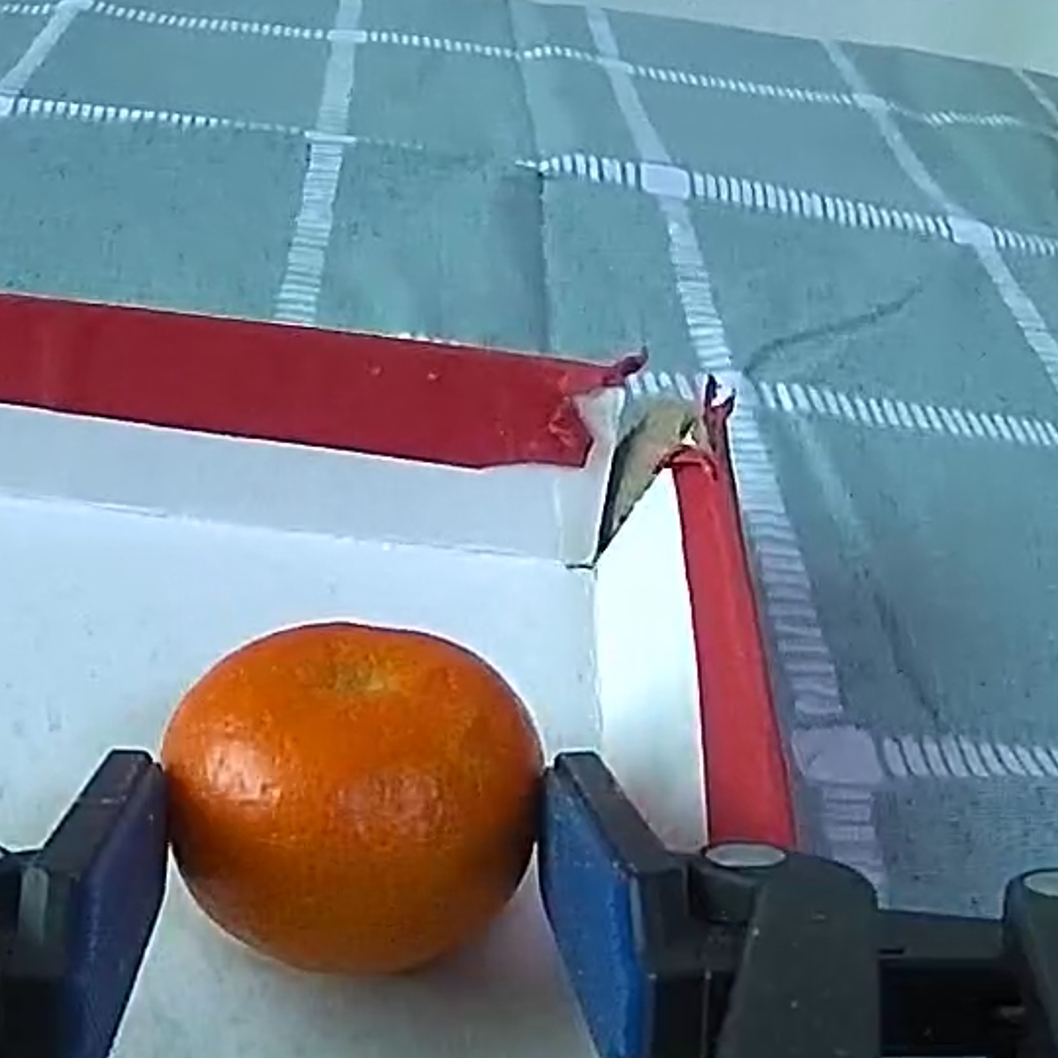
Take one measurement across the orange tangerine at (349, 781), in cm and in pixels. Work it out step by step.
True size: about 3.6 cm
Edges: (332, 974), (363, 623)
Size in the image = sqrt((363 - 332)^2 + (974 - 623)^2) = 352 px
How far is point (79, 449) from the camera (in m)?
0.233
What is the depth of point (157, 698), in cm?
20.4
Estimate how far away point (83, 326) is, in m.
0.227
